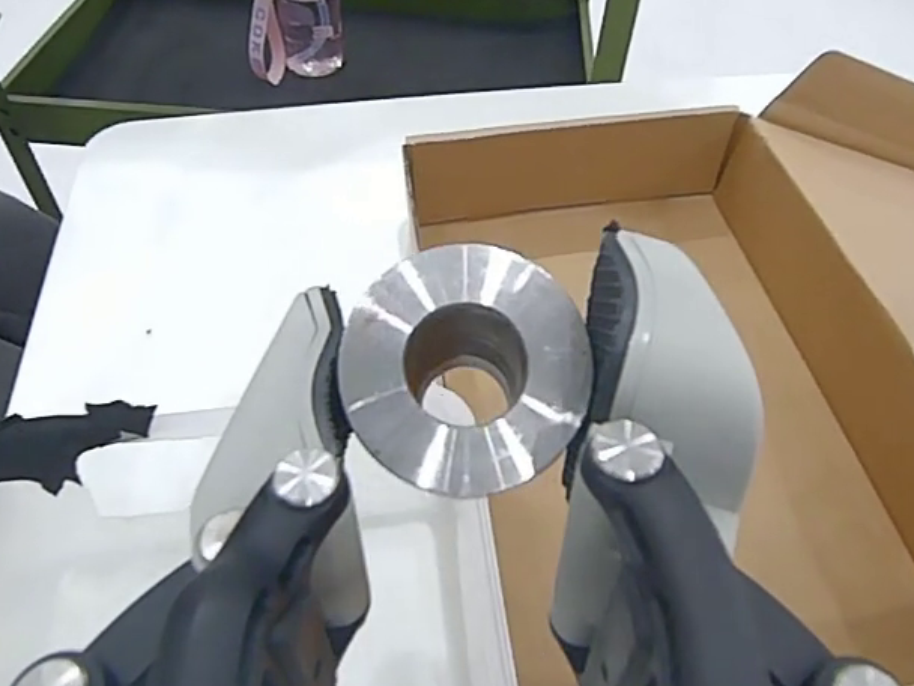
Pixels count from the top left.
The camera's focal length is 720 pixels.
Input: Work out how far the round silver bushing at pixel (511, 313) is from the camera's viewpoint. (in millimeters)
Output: 114 millimeters
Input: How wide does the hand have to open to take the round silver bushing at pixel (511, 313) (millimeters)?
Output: 38 millimeters
